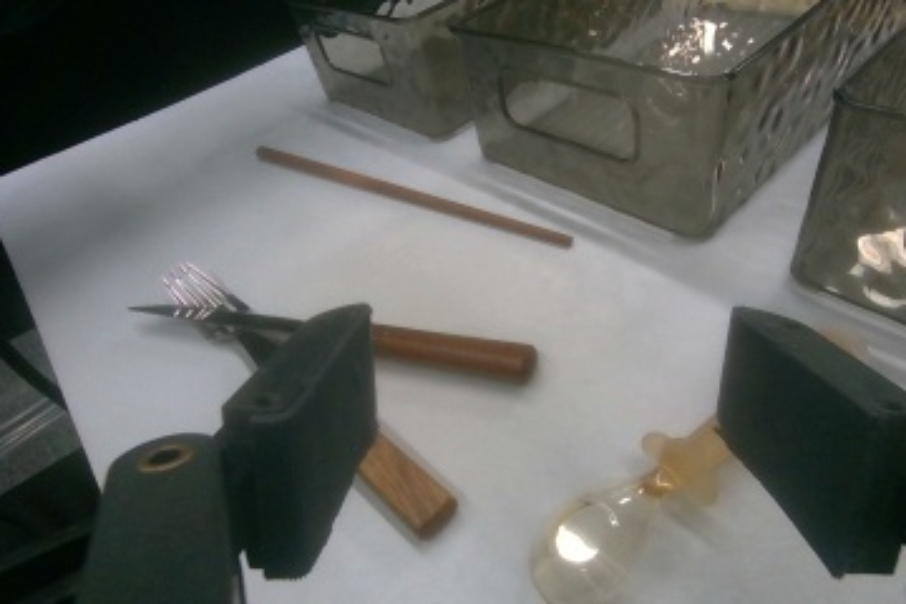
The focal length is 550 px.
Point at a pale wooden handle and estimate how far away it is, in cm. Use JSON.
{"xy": [411, 492], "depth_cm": 17.3}
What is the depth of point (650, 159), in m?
0.232
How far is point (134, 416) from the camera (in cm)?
23.2
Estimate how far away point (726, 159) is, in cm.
22.1
